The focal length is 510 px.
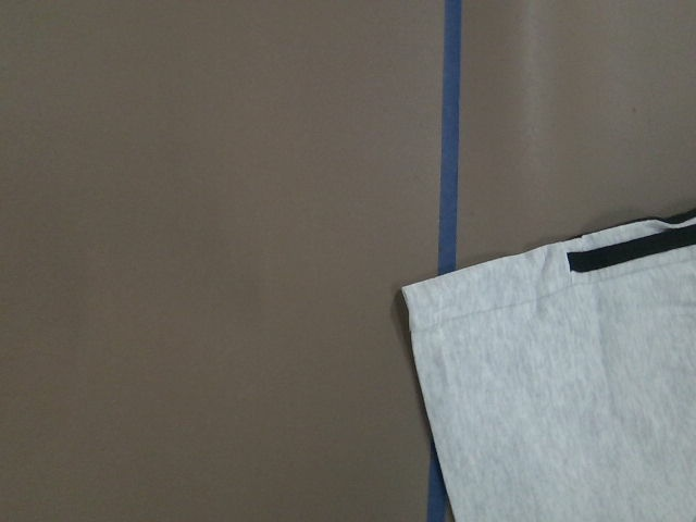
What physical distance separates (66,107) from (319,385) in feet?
0.616

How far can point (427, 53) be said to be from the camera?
29.1cm

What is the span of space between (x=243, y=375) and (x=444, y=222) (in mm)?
135

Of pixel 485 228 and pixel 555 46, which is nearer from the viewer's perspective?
pixel 485 228

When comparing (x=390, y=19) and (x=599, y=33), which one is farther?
(x=599, y=33)

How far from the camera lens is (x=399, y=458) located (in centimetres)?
26.1

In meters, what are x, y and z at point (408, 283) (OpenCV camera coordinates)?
(0.032, 0.010, 0.273)

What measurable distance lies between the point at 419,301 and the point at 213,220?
114 millimetres

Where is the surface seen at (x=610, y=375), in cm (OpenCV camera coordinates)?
(14.9, 6.4, 28.7)

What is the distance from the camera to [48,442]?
231 millimetres

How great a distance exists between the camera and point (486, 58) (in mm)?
298

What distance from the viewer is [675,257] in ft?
1.002

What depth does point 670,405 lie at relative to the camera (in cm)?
29.3

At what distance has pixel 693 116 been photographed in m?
0.321

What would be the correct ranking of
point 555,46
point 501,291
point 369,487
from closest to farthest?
point 369,487
point 501,291
point 555,46

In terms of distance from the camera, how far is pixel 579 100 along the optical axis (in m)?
0.307

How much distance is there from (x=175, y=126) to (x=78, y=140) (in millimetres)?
47

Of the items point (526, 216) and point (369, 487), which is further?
point (526, 216)

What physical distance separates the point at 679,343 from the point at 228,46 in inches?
12.15

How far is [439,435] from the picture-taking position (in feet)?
0.866

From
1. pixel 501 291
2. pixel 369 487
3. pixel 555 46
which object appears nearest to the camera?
pixel 369 487

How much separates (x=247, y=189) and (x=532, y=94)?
0.178m

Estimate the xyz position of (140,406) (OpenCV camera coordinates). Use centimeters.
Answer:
(-9.9, 6.8, 24.0)
